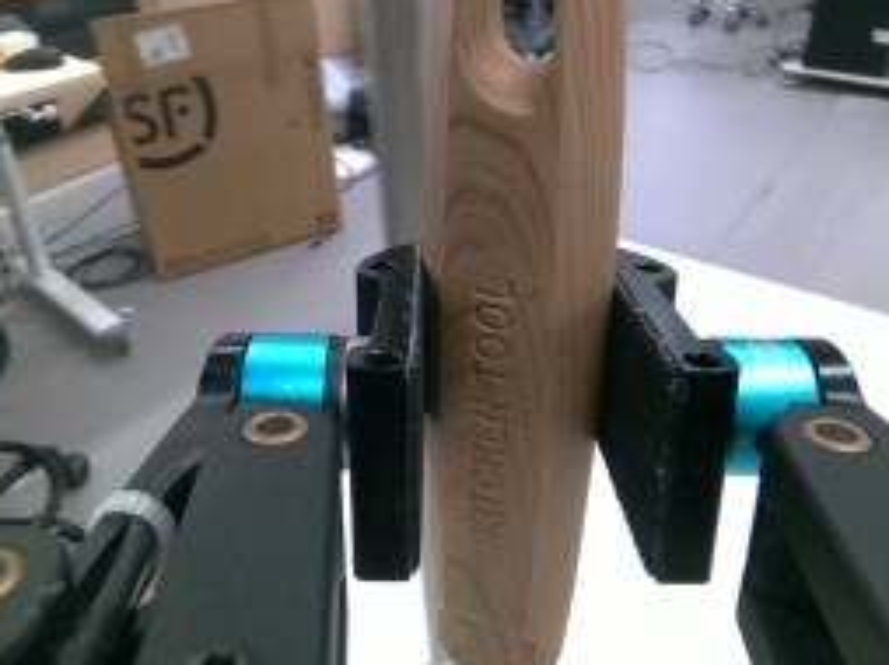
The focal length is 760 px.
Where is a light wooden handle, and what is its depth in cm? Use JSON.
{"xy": [530, 113], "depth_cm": 8.4}
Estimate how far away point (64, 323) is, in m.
1.827
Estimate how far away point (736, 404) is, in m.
0.078
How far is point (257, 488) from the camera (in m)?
0.063
